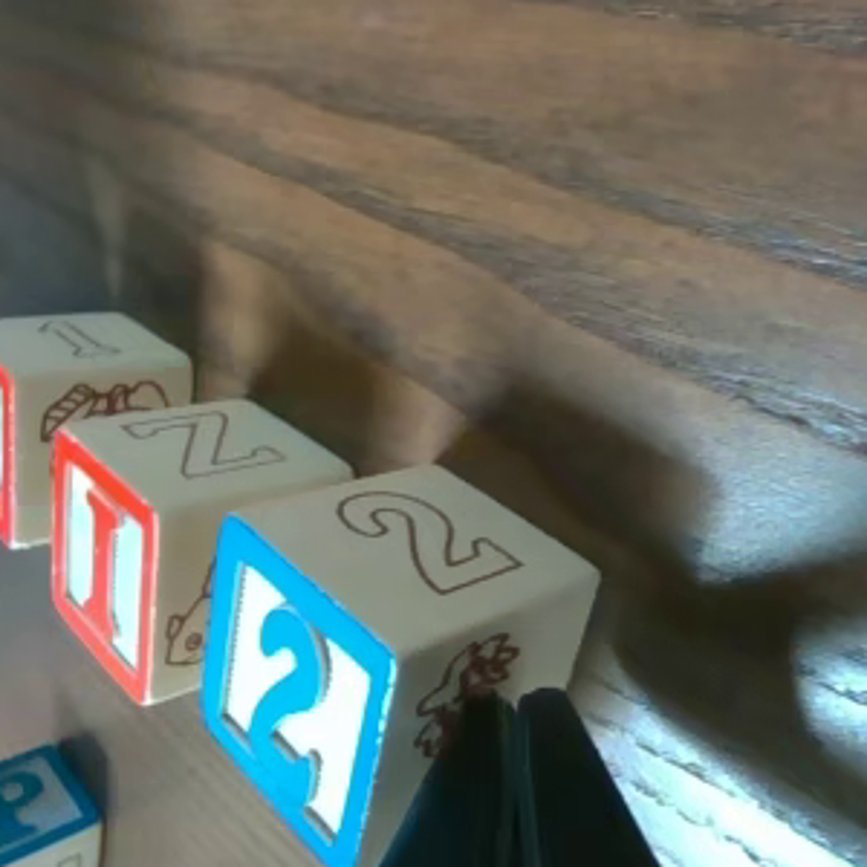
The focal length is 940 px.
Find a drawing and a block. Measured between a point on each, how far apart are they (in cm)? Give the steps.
Drawing: pixel (475, 671), depth ≈ 9.2 cm
Block: pixel (406, 602), depth ≈ 9.0 cm
Offset in the image plane ≈ 1.0 cm
Depth offset = 9.2 - 9.0 = 0.2 cm
Distance = √(offset in the image plane² + depth offset²) = √(1.0² + 0.2²) = 1.0 cm
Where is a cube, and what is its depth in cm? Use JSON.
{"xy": [13, 816], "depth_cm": 21.0}
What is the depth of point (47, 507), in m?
0.147
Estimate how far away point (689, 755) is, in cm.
9.9
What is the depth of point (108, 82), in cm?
16.6
